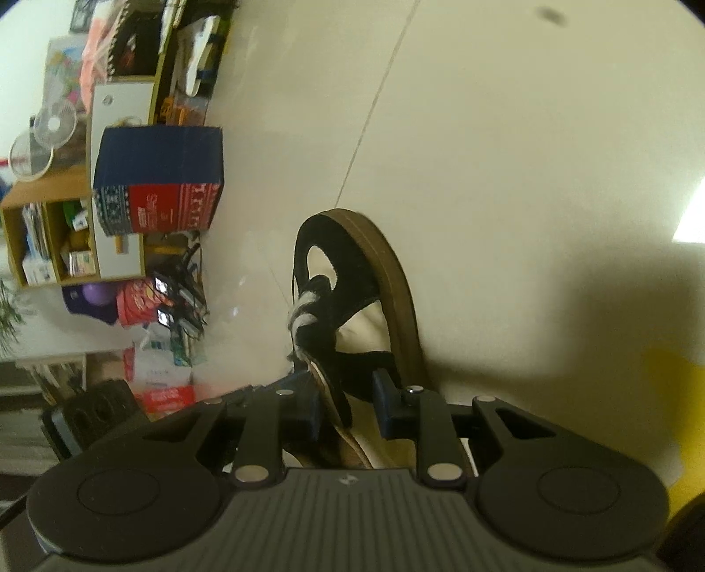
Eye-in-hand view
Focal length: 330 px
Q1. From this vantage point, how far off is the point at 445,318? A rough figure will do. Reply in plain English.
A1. It's about 0.20 m away.

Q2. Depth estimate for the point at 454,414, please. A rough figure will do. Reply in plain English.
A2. It's roughly 0.09 m from the lens.

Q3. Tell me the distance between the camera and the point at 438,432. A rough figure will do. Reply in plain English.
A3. I'd estimate 0.07 m.

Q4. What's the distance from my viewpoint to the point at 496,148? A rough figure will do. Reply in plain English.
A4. It's about 0.15 m away.

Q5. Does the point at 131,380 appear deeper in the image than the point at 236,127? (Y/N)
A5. Y

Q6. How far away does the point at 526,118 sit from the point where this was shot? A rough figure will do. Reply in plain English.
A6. Depth: 0.13 m.

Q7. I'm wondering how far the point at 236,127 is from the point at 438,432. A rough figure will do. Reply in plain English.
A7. 0.68 m or so.

